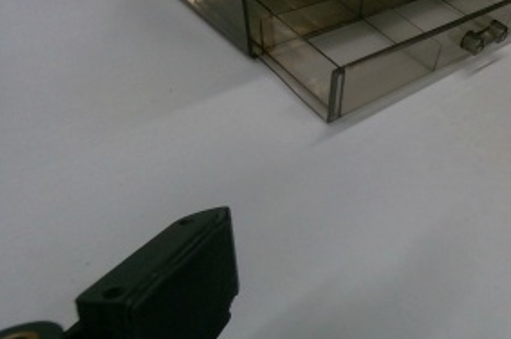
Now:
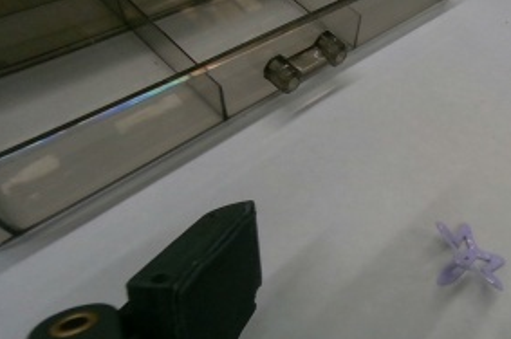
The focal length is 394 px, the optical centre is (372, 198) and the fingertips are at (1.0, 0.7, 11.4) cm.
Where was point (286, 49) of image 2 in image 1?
[472, 29]
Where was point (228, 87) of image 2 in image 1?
[444, 46]
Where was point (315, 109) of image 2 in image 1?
[484, 70]
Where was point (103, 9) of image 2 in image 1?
[344, 8]
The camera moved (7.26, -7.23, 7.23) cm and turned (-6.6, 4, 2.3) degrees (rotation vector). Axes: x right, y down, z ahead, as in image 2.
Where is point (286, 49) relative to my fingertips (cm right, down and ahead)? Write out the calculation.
Same point in image 1: (472, 29)
Lens distortion: small
Without the rotation = (472, 29) rotated by (6.6, -4, -2.3) degrees = (440, -28)
Parallax in x = 440 - 286 = 154 px
Pixels from centre = 440 - 372 = 68 px
Depth = (focal length * move right - pixels from centre * move ahead) / parallax = (394 * 7.26 - 68 * 7.23) / 154 = (2860.44 - 491.64) / 154 = 2368.8 / 154 = 15.4 cm
Right of the camera = (x - centre x) * depth / focal length = (286 - 372) * 15.4 / 394 = -3.4 cm
Down from the camera = (y - centre y) * depth / focal length = (49 - 198) * 15.4 / 394 = -5.8 cm
Offset = (right, down, depth) - fingertips = (-3.4, -5.8, 15.4) - (1.0, 0.7, 11.4) = (-4.4, -6.5, 4.0) cm
Is that point where the fingertips would close? no
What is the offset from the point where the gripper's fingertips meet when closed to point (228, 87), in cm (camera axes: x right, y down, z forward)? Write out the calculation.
Same point in image 1: (444, 46)
Lens distortion: small
Without the rotation = (444, 46) rotated by (6.6, -4, -2.3) degrees = (412, -9)
Parallax in x = 412 - 228 = 184 px
Pixels from centre = 412 - 372 = 40 px
Depth = (focal length * move right - pixels from centre * move ahead) / parallax = (394 * 7.26 - 40 * 7.23) / 184 = (2860.44 - 289.2) / 184 = 2571.24 / 184 = 14.0 cm
Right of the camera = (x - centre x) * depth / focal length = (228 - 372) * 14.0 / 394 = -5.1 cm
Down from the camera = (y - centre y) * depth / focal length = (87 - 198) * 14.0 / 394 = -3.9 cm
Offset = (right, down, depth) - fingertips = (-5.1, -3.9, 14.0) - (1.0, 0.7, 11.4) = (-6.1, -4.6, 2.6) cm
Is that point where the fingertips would close? no
